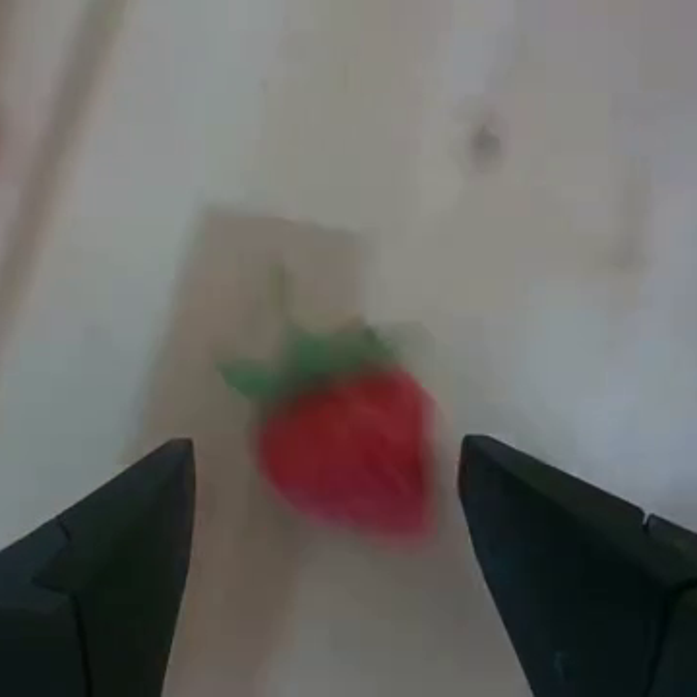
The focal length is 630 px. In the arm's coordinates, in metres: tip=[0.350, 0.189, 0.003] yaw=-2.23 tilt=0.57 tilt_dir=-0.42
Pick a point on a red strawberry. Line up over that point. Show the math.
Red strawberry: at (349, 444)
Spot straight below the gripper: (332, 459)
Offset right in the picture ≈ 0.003 m
Offset up in the picture ≈ 0.002 m
Picture right, in the arm's axes = (cos(yaw), sin(yaw)) = (cos(-2.23), sin(-2.23)) = (-0.612, -0.790)
Picture up, in the arm's axes = (-sin(yaw), cos(yaw)) = (0.790, -0.612)
Move = offset right × picture right + offset up × picture up = 0.003 × (-0.612, -0.790) + 0.002 × (0.790, -0.612) = (0.000, -0.004) m
Target = tip + move = (0.350, 0.189) + (0.000, -0.004) = (0.350, 0.185) m
Length of the move = √(0.000² + (-0.004)²) = 0.004 m
Lined up before the move (within 0.02 m)? 0.004 < 0.02, so yes
